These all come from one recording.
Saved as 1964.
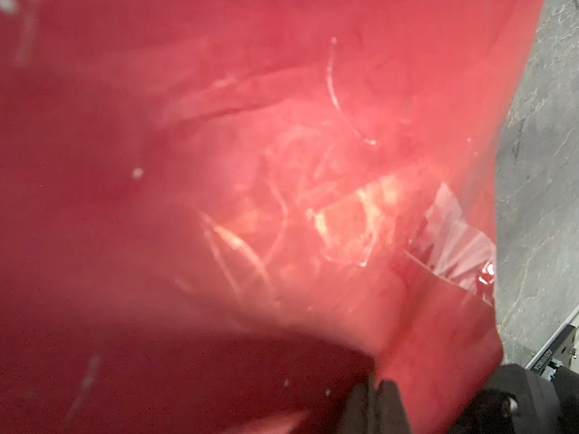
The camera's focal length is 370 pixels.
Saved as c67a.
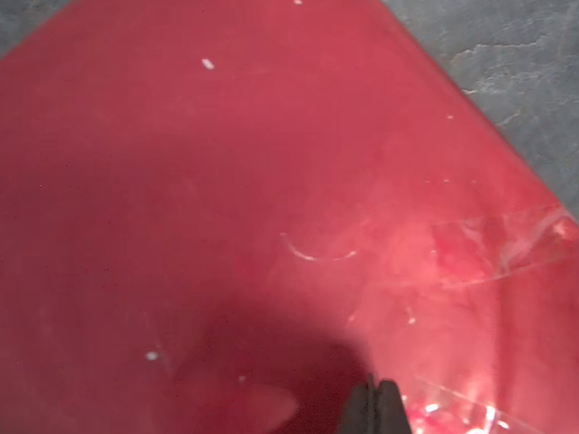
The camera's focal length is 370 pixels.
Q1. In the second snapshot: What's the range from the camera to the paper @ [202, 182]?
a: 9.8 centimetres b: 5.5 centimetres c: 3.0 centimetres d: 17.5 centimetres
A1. a

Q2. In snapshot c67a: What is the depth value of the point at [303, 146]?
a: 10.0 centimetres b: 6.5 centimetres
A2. a

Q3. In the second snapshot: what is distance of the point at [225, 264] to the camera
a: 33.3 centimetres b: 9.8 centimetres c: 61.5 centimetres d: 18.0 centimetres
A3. b

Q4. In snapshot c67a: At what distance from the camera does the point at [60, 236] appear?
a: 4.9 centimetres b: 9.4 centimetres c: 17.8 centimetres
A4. b

